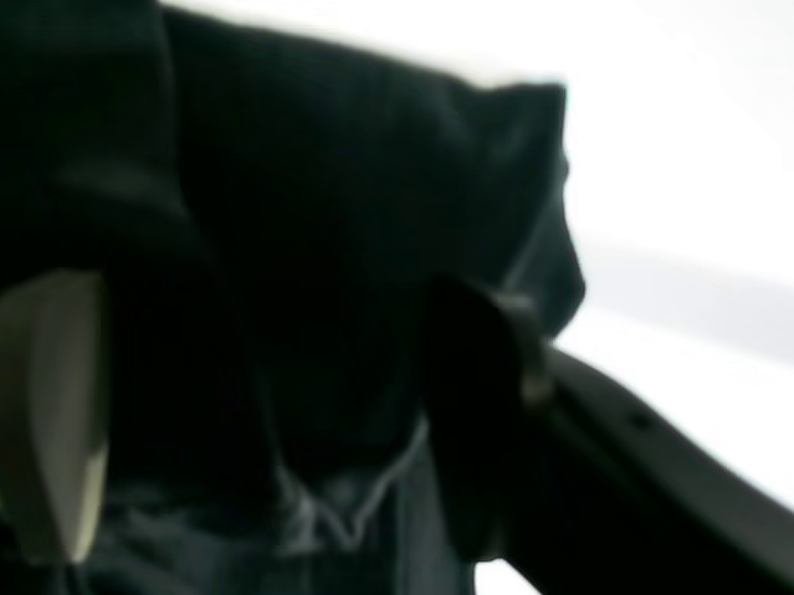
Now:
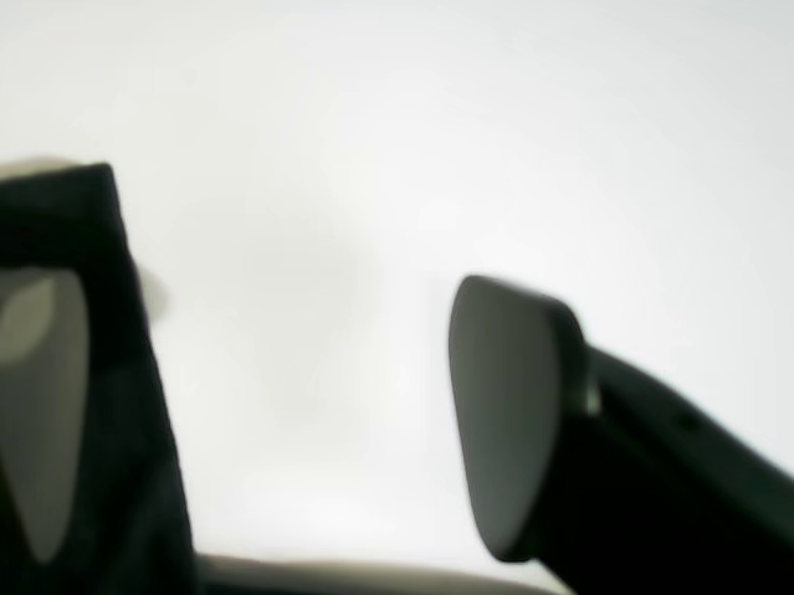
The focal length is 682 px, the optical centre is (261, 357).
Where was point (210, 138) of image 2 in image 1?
out of view
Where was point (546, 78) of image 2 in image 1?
out of view
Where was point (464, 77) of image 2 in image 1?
out of view
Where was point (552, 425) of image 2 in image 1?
on the gripper
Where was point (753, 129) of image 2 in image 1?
out of view
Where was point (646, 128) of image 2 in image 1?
out of view
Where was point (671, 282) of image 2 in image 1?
out of view
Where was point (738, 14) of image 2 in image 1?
out of view
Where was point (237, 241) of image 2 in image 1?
out of view
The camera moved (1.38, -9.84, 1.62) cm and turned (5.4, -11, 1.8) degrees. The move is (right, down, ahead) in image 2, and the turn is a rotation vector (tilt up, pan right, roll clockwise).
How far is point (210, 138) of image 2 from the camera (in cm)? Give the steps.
Same point in image 1: out of view, so can't triangulate
Depth ≈ 14.7 cm
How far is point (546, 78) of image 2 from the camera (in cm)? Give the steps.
Same point in image 1: out of view, so can't triangulate
Depth ≈ 14.5 cm
